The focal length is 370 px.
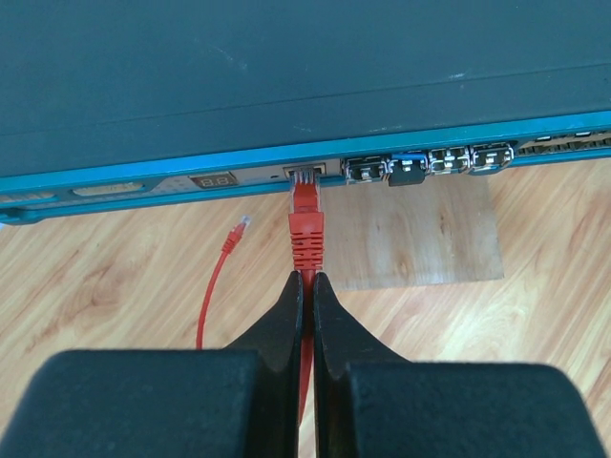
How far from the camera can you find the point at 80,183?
0.12 meters

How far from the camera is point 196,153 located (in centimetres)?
12.2

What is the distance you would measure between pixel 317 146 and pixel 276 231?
1.030 feet

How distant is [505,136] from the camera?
4.68 inches

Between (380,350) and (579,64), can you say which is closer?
(380,350)

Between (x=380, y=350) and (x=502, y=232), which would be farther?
(x=502, y=232)

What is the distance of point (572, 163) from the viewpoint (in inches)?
17.10

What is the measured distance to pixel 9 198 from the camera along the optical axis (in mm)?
134

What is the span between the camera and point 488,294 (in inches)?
16.04

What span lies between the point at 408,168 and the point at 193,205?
0.36 m

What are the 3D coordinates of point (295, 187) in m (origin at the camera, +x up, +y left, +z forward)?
(0.017, 0.006, 0.145)

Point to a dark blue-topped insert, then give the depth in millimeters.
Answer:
(408, 171), 129 millimeters

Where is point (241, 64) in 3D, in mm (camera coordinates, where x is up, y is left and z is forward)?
(57, 24, 127)

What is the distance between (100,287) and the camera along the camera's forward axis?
42.5cm

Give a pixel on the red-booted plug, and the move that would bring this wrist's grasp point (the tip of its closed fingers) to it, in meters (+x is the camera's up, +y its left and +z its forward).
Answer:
[305,227], offset (0.022, 0.001, -0.009)

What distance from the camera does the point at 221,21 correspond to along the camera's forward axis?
0.13 meters

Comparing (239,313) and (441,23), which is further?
(239,313)

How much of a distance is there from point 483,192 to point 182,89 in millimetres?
378

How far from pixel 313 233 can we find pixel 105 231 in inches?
15.22
